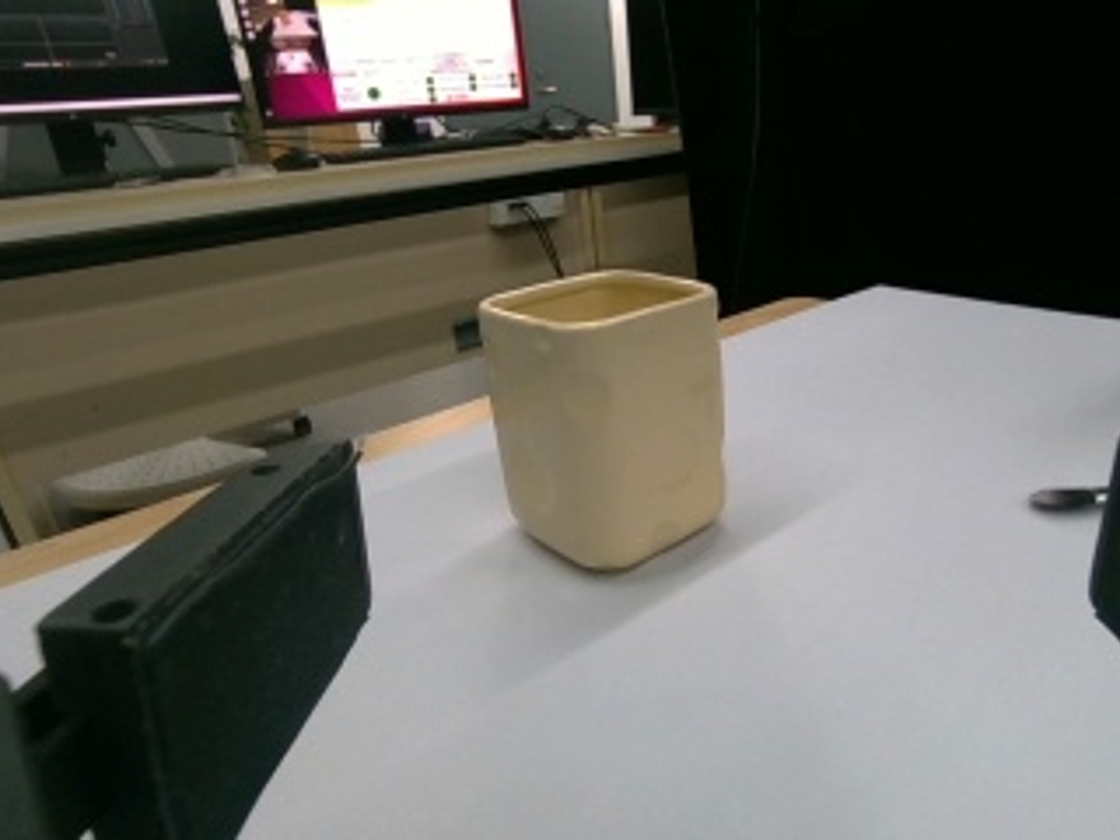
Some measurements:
> Give your best guess for how wide the cup at column 600, row 341 is.
9.5 cm.
> Range to the cup at column 600, row 341?
27.4 cm.
> Next: overall length of the cup at column 600, row 341.
13.5 cm.
